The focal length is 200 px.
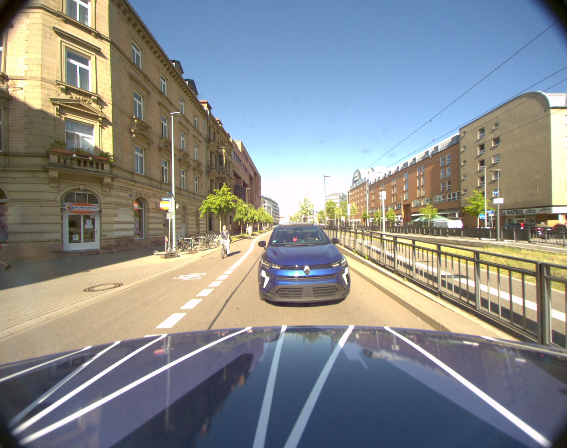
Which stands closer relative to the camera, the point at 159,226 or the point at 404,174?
the point at 159,226

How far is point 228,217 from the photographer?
110 ft

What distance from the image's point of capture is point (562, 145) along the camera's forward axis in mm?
25128

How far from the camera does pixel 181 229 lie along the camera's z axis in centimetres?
2034

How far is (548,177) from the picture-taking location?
25430mm

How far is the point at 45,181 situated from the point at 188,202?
36.2 feet

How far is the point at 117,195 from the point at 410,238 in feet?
75.7

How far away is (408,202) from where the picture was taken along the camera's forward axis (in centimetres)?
5610

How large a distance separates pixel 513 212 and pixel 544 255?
3096 cm

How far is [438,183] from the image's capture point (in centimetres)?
4482

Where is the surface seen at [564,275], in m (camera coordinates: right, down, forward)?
(8.51, 1.48, 6.06)

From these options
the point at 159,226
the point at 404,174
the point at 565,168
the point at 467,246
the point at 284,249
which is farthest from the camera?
the point at 404,174

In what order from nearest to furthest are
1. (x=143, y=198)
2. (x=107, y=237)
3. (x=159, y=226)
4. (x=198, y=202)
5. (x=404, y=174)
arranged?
(x=107, y=237) → (x=143, y=198) → (x=159, y=226) → (x=198, y=202) → (x=404, y=174)

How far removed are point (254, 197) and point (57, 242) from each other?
54.0 m

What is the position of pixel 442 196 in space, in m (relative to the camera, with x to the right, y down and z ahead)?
(34.80, -6.52, 43.95)

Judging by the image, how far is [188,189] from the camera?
21.0m

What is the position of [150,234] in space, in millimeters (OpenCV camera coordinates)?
(-10175, 608, 15135)

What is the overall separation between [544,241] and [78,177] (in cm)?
2694

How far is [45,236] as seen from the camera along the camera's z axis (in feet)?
32.8

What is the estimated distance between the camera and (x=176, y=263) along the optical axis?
9.65 metres

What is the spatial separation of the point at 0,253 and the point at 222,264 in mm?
8371

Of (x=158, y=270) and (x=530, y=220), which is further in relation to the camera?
(x=530, y=220)
